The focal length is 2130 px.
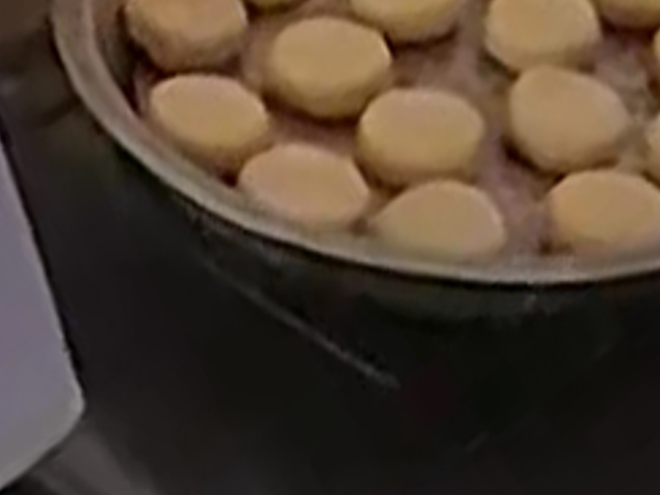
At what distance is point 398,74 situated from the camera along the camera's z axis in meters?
0.718

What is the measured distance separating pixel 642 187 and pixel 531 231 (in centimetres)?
4.7

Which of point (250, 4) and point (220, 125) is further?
point (250, 4)

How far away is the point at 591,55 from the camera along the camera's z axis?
729 millimetres

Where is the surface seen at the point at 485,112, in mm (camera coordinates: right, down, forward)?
(51, -45, 705)

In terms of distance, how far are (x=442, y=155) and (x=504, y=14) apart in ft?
0.268

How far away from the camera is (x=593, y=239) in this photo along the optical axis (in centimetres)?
63.6

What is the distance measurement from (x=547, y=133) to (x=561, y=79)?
2.4cm

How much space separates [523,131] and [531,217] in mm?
66

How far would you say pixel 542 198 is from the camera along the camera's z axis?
657mm

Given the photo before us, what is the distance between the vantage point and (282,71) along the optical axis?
28.26 inches

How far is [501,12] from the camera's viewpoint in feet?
2.437

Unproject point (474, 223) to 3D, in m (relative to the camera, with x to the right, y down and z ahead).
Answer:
(0.043, -0.007, 0.637)

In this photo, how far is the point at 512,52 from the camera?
73.1 centimetres

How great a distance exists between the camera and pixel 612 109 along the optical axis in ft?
2.323

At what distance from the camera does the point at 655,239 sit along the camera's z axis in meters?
0.639

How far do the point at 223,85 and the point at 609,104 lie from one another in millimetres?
129

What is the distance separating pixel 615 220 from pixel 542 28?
0.113 metres

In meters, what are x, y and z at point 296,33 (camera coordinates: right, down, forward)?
(-0.012, -0.073, 0.732)

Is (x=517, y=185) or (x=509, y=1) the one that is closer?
(x=517, y=185)
